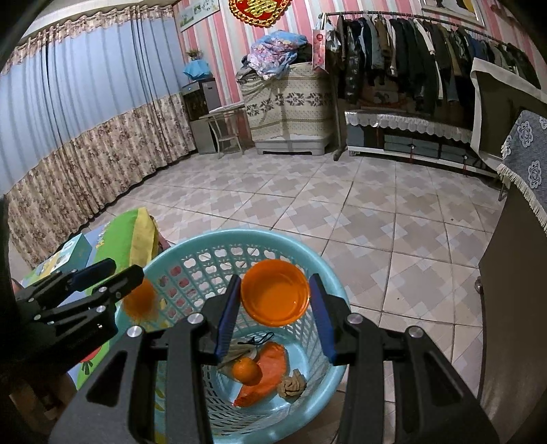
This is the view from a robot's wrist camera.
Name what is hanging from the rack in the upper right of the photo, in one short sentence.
Jackets and other clothes, many of them dark, are hanging there.
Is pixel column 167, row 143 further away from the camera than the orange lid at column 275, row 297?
yep
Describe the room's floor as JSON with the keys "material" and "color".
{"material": "tile", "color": "beige-grey"}
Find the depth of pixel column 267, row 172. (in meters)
About 1.71 m from the camera.
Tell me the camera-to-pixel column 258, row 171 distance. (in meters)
Around 1.76 m.
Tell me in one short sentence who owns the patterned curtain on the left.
The photo can't show who owns the curtain.
